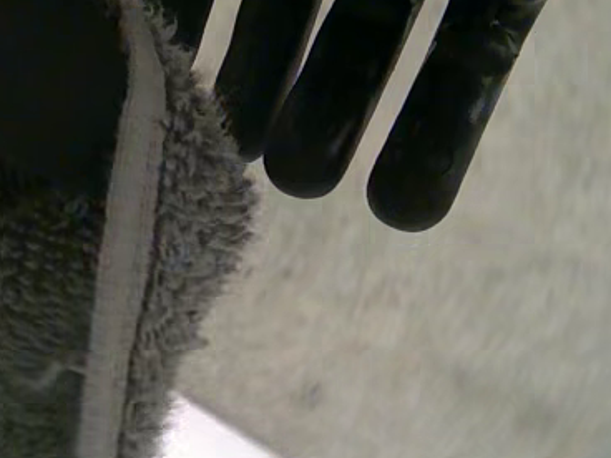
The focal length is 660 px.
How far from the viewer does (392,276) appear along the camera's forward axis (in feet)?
2.127

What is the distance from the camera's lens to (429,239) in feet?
2.108

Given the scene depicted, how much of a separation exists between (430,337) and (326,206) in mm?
159

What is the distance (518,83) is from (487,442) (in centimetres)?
33.0

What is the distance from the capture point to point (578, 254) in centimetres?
61.8

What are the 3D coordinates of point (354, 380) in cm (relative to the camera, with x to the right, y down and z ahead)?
(4.6, 14.8, 65.4)

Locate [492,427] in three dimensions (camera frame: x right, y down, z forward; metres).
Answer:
(0.168, 0.181, 0.630)

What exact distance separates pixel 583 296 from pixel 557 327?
0.118 ft

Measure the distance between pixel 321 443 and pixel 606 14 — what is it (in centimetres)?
47.6

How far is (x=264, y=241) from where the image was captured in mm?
673

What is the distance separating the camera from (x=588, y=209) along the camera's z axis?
0.617 m

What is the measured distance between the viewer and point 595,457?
0.615 m

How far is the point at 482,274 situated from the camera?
0.633 meters

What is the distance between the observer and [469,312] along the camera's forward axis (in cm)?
63.5

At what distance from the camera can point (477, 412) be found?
2.077ft

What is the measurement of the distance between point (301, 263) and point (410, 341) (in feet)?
0.419

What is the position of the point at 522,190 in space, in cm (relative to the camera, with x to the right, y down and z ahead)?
(19.4, -3.6, 62.7)

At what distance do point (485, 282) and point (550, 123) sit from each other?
155mm
